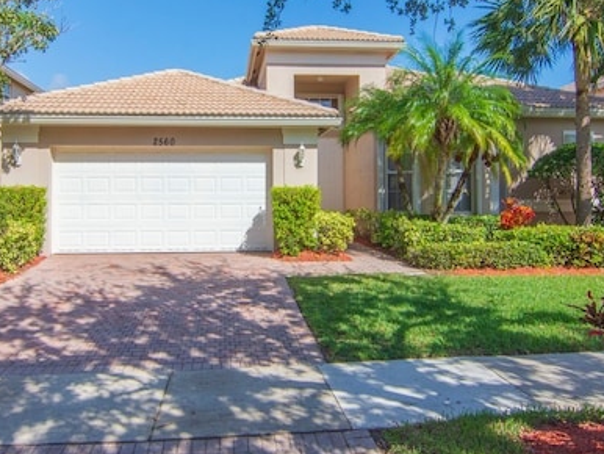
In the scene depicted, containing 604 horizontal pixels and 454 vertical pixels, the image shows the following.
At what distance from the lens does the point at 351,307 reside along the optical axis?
25.7ft

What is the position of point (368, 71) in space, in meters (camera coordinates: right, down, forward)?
(2.02, -4.78, 16.65)

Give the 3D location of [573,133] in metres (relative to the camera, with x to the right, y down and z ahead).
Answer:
(7.55, -2.65, 15.80)

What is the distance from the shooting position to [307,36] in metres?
16.4

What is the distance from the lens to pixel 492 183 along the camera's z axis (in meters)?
15.7

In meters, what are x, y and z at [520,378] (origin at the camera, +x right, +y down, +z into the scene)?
(2.01, 1.38, 5.41)

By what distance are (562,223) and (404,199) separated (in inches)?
168

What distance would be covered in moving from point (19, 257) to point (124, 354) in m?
5.71

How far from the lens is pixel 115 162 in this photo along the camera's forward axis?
41.5 feet

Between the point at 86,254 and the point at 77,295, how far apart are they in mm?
4218

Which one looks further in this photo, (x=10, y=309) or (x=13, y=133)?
(x=13, y=133)

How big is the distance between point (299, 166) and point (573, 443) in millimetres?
9620

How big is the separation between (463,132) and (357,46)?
5.89m

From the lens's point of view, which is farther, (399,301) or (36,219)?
(36,219)

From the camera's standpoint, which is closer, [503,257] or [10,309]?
[10,309]

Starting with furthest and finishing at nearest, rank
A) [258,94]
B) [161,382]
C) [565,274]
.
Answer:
1. [258,94]
2. [565,274]
3. [161,382]

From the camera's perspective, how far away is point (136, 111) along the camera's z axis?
12.0m

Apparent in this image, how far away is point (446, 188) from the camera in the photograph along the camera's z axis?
14279 mm

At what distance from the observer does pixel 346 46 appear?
16345 millimetres

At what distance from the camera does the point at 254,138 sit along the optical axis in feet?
42.4

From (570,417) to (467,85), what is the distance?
8.59 metres

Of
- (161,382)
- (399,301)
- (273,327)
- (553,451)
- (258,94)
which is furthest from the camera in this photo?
(258,94)

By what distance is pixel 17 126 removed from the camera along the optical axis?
11.8 m
